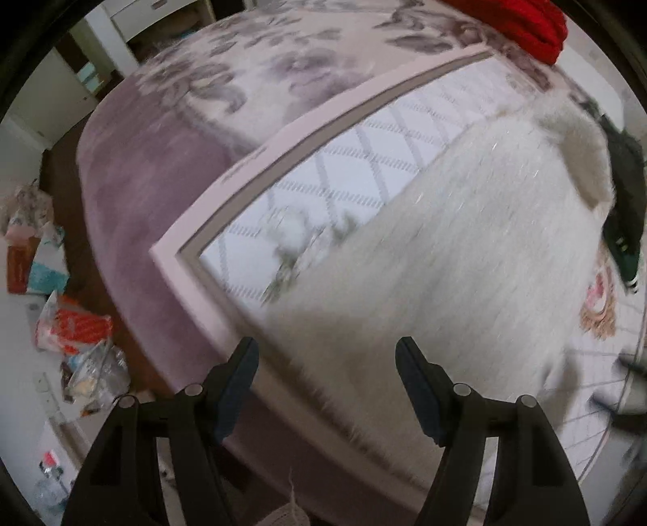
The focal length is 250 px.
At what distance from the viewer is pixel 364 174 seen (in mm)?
262

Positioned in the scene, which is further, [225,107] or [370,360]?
[225,107]

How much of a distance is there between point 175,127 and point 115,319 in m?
0.767

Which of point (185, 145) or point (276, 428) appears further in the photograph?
point (185, 145)

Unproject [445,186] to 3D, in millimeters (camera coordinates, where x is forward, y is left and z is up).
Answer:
(253, -141, 100)

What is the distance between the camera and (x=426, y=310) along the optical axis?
22.7 cm

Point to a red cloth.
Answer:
(525, 20)

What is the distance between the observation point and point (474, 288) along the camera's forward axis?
0.229 m

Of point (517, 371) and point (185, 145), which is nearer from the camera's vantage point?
point (517, 371)

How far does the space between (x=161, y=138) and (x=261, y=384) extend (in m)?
0.379

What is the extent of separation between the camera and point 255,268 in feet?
0.787

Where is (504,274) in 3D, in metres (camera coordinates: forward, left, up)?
(0.230, -0.206, -0.002)

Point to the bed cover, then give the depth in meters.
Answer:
(323, 170), 0.261 meters

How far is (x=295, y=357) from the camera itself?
222mm

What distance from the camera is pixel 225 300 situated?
0.234 metres

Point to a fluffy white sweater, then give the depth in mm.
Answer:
(464, 251), 237 mm

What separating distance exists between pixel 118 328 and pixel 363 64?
1051mm

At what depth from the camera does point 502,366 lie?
21.5cm

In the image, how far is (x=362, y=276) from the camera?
0.237 m

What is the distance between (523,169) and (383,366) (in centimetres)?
34.3
